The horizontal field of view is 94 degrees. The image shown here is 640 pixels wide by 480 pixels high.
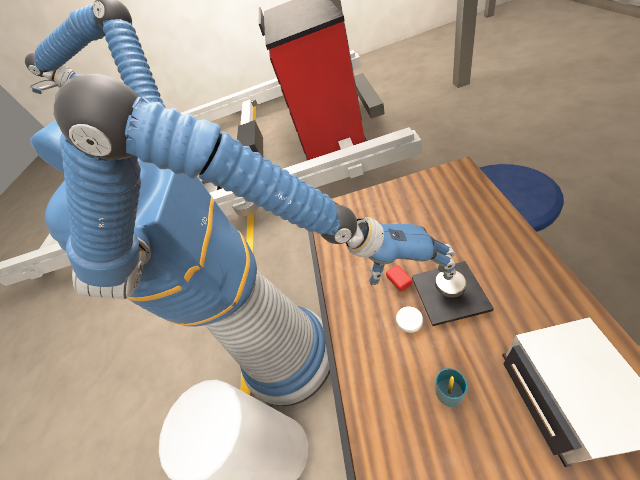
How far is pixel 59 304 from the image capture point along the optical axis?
9.688 feet

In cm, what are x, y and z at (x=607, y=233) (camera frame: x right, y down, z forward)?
(184.4, -4.2, 189.9)

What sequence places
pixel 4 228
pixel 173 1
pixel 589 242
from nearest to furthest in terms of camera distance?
pixel 589 242
pixel 173 1
pixel 4 228

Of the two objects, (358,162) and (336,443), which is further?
(358,162)

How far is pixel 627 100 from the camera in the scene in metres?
2.60

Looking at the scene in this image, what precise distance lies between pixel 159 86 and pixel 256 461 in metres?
5.58

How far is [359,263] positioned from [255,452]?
2.679 ft

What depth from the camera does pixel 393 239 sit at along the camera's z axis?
0.66 meters

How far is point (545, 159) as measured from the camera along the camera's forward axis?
2.43 metres

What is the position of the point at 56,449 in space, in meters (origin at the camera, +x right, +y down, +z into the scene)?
(-1.771, 1.408, 1.990)

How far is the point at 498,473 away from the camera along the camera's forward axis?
727 mm

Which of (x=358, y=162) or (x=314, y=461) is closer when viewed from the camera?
(x=314, y=461)

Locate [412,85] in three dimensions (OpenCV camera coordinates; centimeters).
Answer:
(119.1, -199.0, 381.4)

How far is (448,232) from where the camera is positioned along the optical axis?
1213 mm

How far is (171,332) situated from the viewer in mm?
2350

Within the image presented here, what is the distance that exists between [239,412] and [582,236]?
2274 mm

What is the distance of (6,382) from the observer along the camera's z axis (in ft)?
8.17

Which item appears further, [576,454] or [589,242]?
[589,242]

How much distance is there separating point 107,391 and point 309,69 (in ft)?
9.57

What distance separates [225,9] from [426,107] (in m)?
3.28

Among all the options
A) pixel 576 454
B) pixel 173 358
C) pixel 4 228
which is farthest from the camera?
pixel 4 228

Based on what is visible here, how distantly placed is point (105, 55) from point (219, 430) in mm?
5673

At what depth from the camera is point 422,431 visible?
32.30 inches
